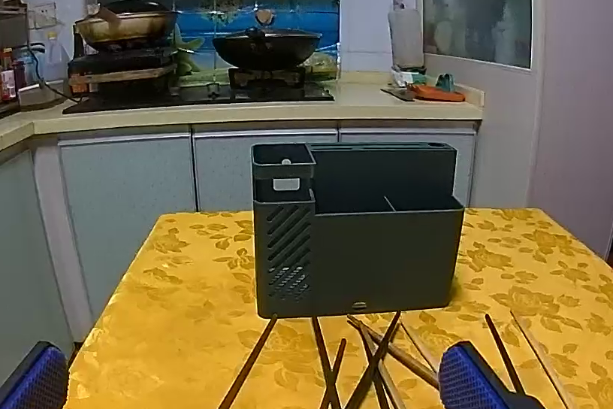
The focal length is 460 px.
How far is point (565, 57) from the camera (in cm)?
77.4
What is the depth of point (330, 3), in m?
1.510
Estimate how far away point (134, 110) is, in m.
1.135
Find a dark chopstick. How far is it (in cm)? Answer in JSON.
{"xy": [232, 395], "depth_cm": 36.7}
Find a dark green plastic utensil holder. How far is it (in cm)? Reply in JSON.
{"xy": [357, 228], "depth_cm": 42.9}
